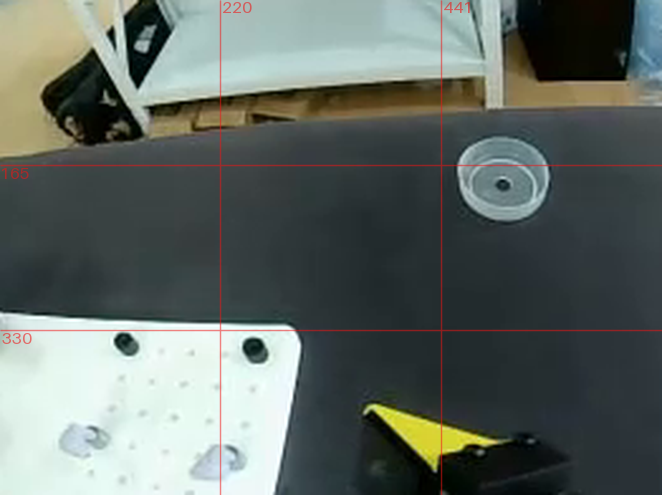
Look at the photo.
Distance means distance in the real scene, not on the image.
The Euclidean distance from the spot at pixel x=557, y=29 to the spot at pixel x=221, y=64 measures 3 feet.
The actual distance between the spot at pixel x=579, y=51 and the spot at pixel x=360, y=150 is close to 4 feet.
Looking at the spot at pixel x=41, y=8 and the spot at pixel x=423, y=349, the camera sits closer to the spot at pixel x=423, y=349.
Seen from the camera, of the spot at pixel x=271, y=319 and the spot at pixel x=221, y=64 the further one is the spot at pixel x=221, y=64.
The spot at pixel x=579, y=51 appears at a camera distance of 5 feet.
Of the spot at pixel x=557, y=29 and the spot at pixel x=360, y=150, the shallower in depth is the spot at pixel x=360, y=150.
